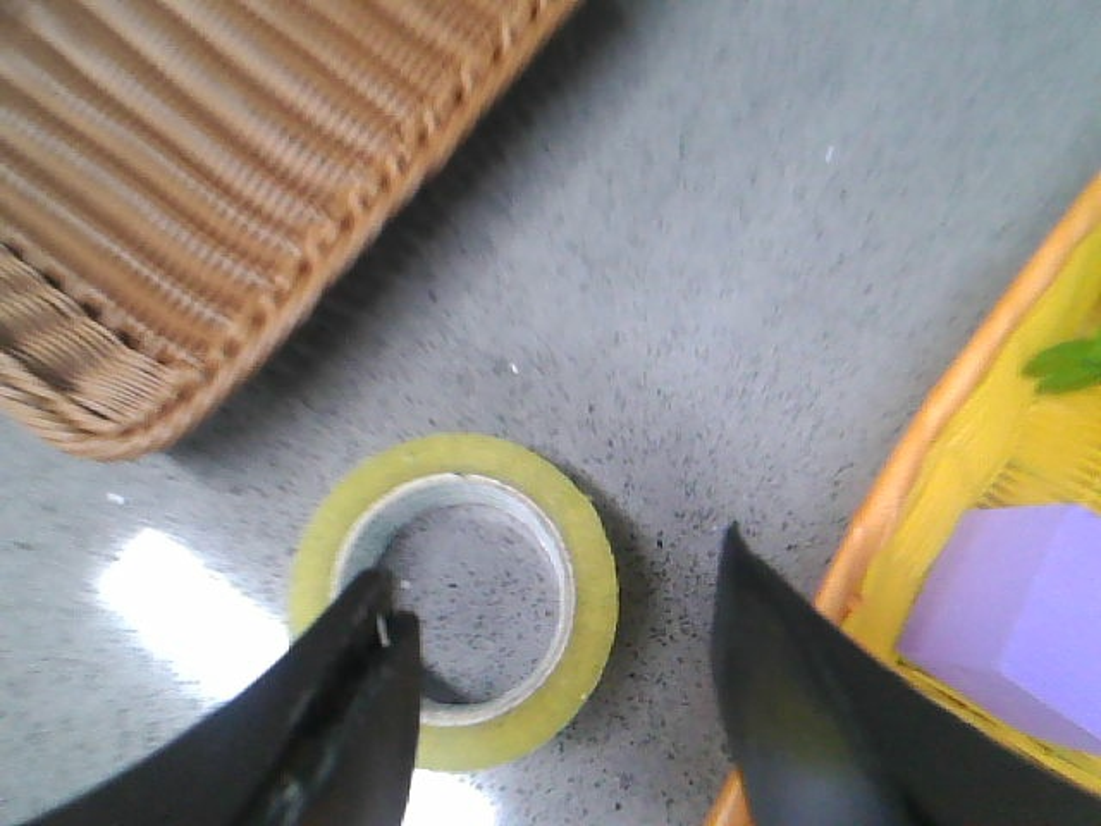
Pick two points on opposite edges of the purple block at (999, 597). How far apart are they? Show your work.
True size ≈ 7.0 cm
Endpoints: (999, 510), (999, 716)
Size in the image = 716 − 510 = 206 px
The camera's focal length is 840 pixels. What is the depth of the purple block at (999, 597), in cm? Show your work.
Distance = focal length × true size / size in the image = 840 × 7.0 / 206 = 28.5 cm
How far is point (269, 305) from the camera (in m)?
0.285
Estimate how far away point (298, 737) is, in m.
0.074
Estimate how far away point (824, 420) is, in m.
0.350
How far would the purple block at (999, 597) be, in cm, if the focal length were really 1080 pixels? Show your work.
Distance = focal length × true size / size in the image = 1080 × 7.0 / 206 = 36.7 cm
